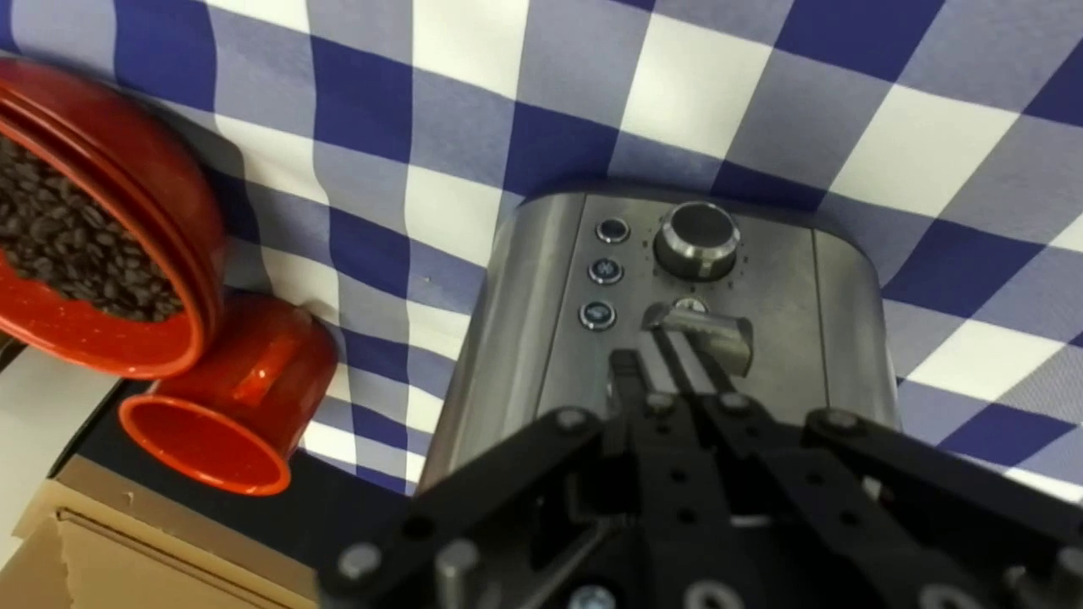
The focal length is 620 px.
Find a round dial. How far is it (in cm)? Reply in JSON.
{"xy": [700, 238], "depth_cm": 20.7}
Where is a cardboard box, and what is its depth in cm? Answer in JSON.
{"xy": [127, 551], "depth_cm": 76.3}
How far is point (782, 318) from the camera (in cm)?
20.7
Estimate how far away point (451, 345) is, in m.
0.36
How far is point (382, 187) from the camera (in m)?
0.28
